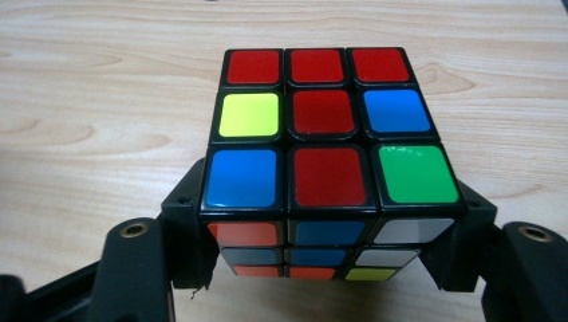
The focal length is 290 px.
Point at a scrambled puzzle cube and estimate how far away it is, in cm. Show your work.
Pixel: (332, 193)
Endpoints: (206, 164), (449, 164)
Apparent span = 449 - 206 = 243 px
Actual span ≈ 5.2 cm
Depth = focal length × actual span / apparent span = 290 × 5.2 / 243 = 6.2 cm
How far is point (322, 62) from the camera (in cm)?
7.8
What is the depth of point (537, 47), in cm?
17.1
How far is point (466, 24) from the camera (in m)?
0.189
